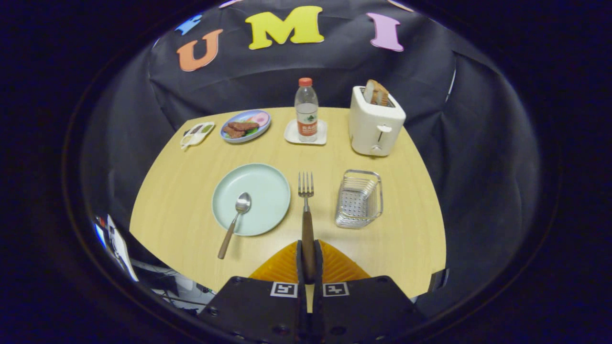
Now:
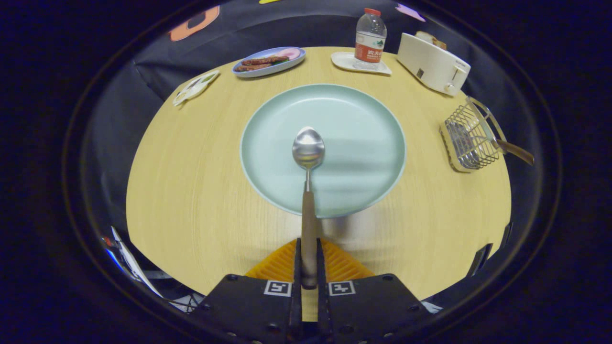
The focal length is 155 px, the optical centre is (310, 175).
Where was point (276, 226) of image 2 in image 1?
[223, 237]
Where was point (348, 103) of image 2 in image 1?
[272, 177]
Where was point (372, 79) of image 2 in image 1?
[307, 150]
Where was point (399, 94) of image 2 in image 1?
[321, 164]
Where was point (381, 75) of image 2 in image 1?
[315, 145]
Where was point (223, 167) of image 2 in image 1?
[206, 204]
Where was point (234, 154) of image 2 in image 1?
[212, 198]
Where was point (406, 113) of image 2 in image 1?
[315, 182]
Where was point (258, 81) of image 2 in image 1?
[234, 146]
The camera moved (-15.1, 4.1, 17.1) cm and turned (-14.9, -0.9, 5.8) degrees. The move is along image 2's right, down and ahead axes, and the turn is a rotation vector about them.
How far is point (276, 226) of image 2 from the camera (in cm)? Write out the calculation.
In image 1: (223, 237)
Lens distortion: too large to triangulate
Depth by eye ≈ 16.6 cm
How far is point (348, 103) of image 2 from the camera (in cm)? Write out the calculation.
In image 1: (272, 177)
Lens distortion: too large to triangulate
Depth by eye ≈ 20.5 cm
